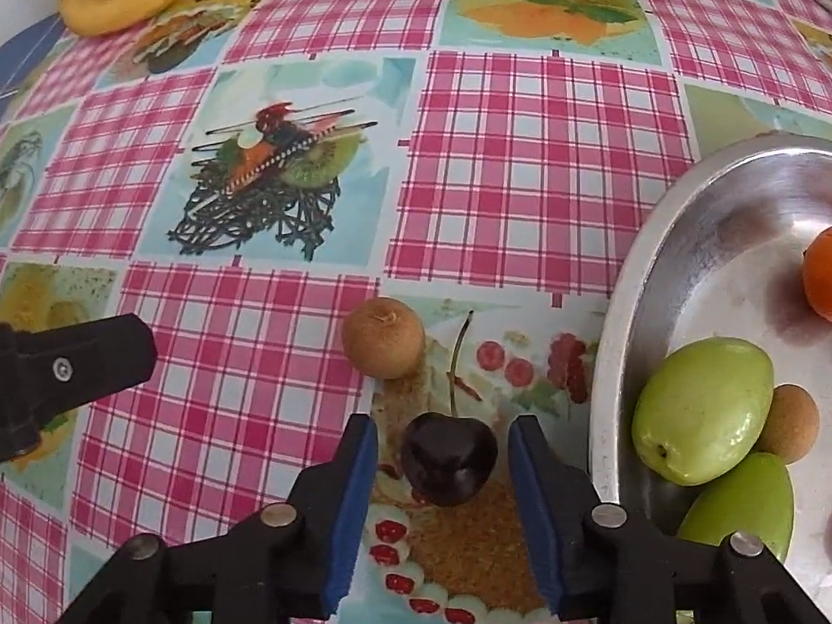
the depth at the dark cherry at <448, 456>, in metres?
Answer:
0.125 meters
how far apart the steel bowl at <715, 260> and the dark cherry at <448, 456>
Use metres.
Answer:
0.119 meters
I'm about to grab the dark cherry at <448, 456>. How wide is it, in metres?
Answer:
0.027 meters
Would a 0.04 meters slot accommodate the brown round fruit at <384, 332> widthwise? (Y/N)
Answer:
Y
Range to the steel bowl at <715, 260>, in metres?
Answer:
0.152 meters
